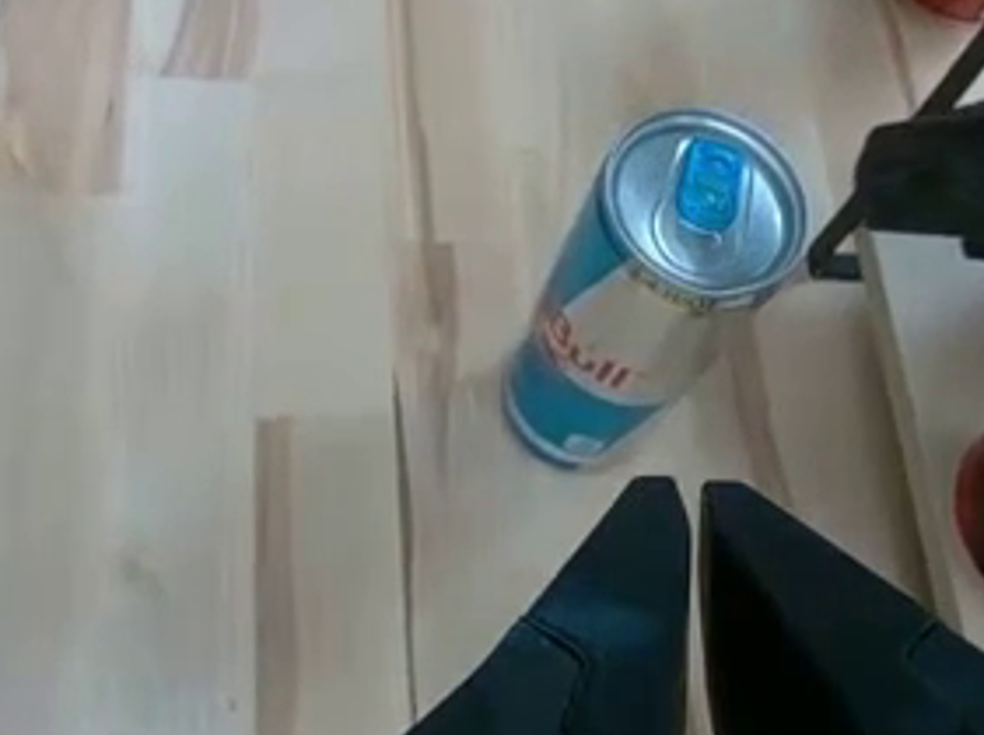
Operator: From the camera, how far is the blue-and-silver can located at <688, 243> (millimeters)?
Robot: 268 mm
Operator: How wide is the blue-and-silver can located at <688, 243>, so I know how far to open the claw (millimeters)?
Robot: 47 mm
